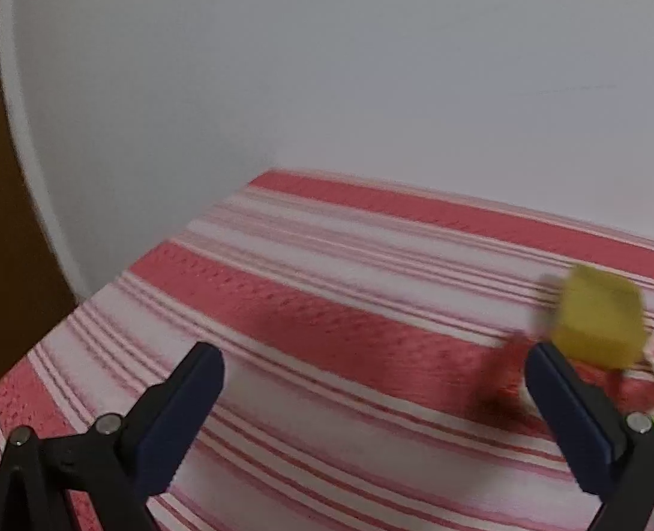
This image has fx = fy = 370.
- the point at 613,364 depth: 5.6 in
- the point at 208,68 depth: 15.5 in
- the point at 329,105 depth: 13.7 in
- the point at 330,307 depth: 8.6 in
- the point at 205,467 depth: 5.5 in
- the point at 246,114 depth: 16.0 in
